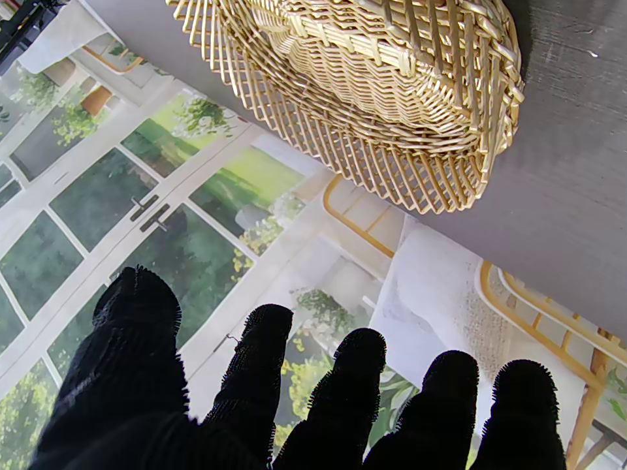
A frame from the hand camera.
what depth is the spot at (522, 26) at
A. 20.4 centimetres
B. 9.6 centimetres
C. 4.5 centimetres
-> A
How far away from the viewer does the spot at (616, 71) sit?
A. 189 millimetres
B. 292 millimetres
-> A
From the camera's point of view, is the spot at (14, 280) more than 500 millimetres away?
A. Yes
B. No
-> A
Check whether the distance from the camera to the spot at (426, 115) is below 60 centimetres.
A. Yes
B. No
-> A
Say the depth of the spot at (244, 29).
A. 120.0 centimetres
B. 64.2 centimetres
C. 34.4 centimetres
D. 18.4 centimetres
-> C
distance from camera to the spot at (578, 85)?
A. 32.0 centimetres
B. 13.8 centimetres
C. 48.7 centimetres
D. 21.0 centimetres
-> D
